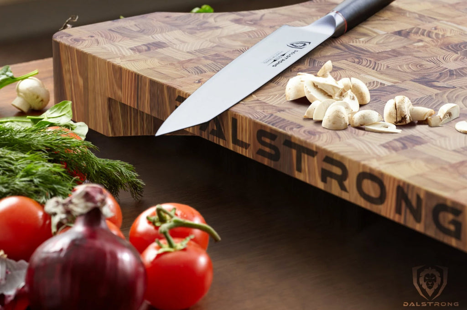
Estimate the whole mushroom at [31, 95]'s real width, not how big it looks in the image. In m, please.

It's about 0.035 meters across.

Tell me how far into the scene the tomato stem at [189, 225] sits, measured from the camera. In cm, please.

68.1 centimeters, roughly.

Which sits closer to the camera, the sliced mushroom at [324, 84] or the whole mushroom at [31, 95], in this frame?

The sliced mushroom is closest.

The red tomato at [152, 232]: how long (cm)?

I'd guess 5.6 centimeters.

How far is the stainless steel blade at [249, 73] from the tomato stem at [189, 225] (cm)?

Looks like 23.7 centimeters.

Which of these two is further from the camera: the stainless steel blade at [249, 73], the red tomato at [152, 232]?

I'd go with the stainless steel blade.

